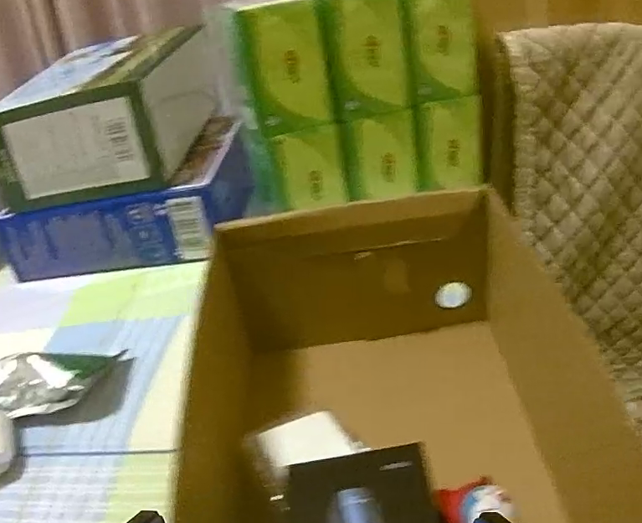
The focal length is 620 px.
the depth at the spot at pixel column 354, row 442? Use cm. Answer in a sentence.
The spot at pixel column 354, row 442 sits 39.8 centimeters from the camera.
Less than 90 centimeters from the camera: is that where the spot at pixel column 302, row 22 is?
Yep.
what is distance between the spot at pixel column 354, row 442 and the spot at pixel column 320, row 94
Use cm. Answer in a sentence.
The spot at pixel column 354, row 442 and the spot at pixel column 320, row 94 sit about 34.8 centimeters from each other.
